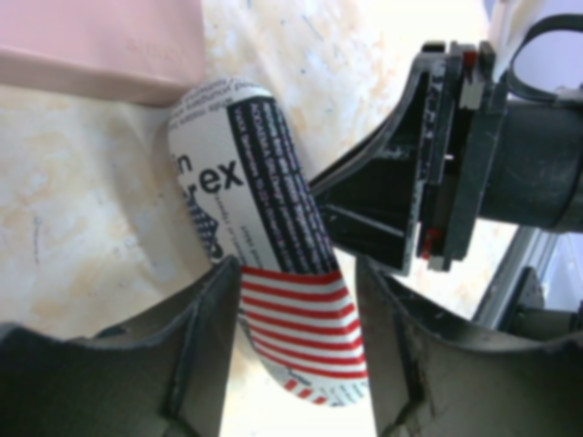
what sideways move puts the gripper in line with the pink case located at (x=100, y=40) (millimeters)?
80 to the left

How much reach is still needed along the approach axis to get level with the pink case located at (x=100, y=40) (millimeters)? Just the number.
64

